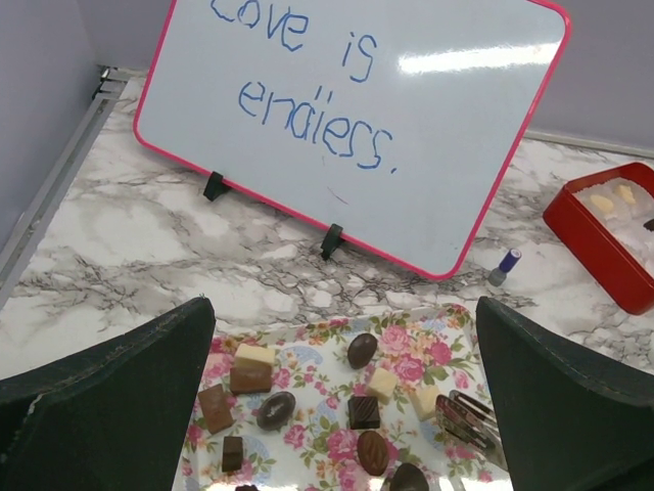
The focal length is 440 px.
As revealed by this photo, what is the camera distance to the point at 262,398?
0.40 m

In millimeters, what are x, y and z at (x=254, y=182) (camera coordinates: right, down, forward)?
(-81, -72, 516)

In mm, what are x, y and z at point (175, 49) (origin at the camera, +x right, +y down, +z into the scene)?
(-173, -225, 526)

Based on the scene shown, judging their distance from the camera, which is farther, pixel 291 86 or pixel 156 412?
pixel 291 86

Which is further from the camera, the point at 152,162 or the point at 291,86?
the point at 152,162

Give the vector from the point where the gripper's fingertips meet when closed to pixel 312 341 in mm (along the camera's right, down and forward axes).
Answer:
(-20, 74, 290)

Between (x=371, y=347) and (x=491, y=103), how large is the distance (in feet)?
0.89

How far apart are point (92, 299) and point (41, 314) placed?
0.04 meters

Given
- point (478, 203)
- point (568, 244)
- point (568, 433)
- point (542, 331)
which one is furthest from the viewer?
point (568, 244)

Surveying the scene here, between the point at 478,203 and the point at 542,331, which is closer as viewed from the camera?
the point at 542,331

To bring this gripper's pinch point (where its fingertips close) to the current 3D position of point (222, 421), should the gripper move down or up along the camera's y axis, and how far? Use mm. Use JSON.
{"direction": "down", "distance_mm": 125}

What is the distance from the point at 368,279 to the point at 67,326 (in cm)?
29.5

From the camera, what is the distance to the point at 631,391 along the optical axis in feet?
0.22

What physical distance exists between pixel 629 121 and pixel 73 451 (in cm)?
88.6

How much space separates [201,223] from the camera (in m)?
0.52

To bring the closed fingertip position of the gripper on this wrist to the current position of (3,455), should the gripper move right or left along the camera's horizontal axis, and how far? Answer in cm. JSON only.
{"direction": "left", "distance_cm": 5.1}

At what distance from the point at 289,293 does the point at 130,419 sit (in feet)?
1.23

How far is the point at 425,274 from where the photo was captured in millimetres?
474

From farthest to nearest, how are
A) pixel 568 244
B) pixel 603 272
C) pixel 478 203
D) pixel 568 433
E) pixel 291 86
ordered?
pixel 568 244
pixel 603 272
pixel 291 86
pixel 478 203
pixel 568 433

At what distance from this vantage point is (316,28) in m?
0.48

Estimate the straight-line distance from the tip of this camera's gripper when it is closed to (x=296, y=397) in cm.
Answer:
28.0

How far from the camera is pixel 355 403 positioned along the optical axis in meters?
0.39

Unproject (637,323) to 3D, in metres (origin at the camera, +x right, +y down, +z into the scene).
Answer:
(0.379, 0.096, 0.506)

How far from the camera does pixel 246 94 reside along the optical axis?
0.51 m

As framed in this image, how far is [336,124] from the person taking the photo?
0.48 meters

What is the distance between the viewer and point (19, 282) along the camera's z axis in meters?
0.44

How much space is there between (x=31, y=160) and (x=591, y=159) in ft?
2.63
